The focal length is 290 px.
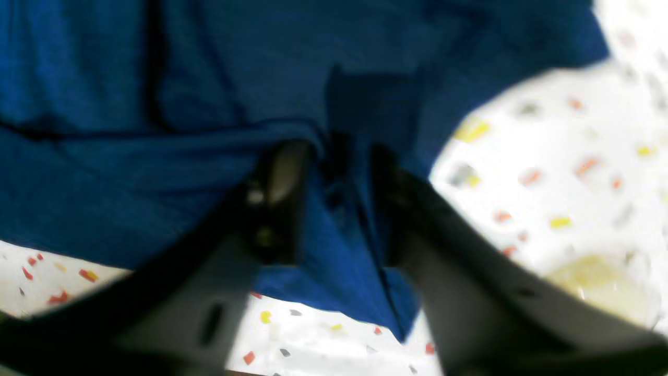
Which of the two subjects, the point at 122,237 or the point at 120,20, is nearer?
the point at 120,20

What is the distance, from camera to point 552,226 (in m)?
0.151

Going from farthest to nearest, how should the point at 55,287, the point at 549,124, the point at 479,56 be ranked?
the point at 55,287 → the point at 549,124 → the point at 479,56

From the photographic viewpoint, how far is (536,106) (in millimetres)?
124

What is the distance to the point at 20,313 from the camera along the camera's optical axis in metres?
0.224

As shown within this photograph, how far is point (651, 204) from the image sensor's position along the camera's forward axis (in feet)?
0.462

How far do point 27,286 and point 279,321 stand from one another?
0.633 feet

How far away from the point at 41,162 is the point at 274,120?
0.394 feet

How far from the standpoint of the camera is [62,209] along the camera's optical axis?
14.8cm

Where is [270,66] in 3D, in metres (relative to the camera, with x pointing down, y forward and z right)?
(-0.047, 0.109, -0.024)

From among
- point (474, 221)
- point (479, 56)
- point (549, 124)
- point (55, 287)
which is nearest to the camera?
point (479, 56)

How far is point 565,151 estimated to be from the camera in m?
0.132

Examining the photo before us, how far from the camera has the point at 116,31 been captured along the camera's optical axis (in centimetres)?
10.8

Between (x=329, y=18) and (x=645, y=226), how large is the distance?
0.189 metres

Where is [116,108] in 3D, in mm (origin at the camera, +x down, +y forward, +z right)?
(-34, 120, -92)

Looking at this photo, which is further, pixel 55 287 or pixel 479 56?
pixel 55 287

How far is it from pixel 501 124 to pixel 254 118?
4.28 inches

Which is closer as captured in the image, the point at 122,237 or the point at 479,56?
the point at 479,56

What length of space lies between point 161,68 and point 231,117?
3.2 cm

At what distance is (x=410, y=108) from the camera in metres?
0.112

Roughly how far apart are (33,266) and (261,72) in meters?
0.231

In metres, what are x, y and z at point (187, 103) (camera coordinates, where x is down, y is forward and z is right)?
(-0.035, 0.118, -0.061)

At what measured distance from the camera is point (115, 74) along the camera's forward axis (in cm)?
11.4
